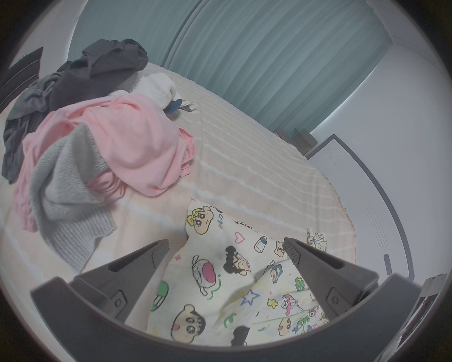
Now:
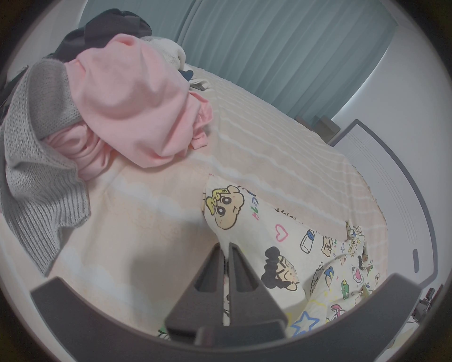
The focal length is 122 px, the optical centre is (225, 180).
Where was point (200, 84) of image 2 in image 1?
[188, 106]
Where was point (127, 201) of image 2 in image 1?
[140, 218]
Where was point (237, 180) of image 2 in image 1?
[211, 200]
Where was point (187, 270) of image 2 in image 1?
[178, 258]
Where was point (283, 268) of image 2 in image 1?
[237, 259]
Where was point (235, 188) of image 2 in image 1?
[208, 208]
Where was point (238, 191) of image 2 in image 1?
[209, 210]
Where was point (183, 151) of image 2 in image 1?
[174, 183]
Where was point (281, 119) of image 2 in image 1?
[260, 135]
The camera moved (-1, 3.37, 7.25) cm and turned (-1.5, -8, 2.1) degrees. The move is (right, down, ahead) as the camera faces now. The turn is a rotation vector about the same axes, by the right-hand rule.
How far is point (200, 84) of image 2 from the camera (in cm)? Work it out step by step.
In image 1: (188, 106)
Lens distortion: too large to triangulate
Depth ≈ 32.8 cm
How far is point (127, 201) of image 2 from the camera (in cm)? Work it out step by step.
In image 1: (140, 218)
Lens distortion: too large to triangulate
Depth ≈ 8.7 cm
